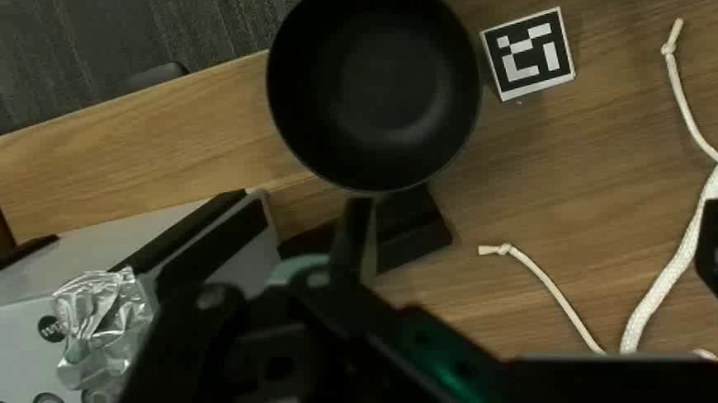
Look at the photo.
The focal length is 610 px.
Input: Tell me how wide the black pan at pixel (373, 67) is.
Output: It measures about 17.1 centimeters.
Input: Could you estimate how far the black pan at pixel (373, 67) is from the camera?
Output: 53.1 centimeters from the camera.
